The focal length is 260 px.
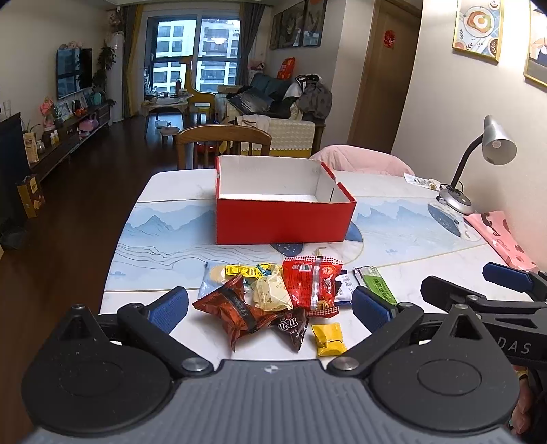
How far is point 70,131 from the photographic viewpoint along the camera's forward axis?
2.330 metres

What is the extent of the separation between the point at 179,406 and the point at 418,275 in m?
0.583

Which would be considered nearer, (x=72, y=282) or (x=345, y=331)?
(x=345, y=331)

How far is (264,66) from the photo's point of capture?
13.484ft

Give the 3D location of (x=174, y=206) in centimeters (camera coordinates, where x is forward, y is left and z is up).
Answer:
(60.1, 23.7, 5.2)

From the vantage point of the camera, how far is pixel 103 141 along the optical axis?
3004 millimetres

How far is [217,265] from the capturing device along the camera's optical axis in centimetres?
45.0

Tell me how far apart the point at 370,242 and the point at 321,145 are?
6.693 feet

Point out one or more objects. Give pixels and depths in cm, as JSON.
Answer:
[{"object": "red box", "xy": [284, 219], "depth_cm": 49.3}, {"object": "snacks", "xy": [274, 297], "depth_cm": 36.4}]

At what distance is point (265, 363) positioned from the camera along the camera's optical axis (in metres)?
0.060

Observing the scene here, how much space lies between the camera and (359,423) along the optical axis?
0.127 feet

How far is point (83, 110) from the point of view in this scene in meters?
2.692

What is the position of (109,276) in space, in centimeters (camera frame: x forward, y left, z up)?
(39.7, 29.5, -8.9)

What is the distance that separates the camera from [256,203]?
1.509 feet

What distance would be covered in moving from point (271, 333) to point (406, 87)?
2.978 m

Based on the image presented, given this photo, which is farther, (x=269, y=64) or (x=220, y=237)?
(x=269, y=64)

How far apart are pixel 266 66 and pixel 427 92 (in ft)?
12.566

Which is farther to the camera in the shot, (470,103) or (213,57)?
(213,57)
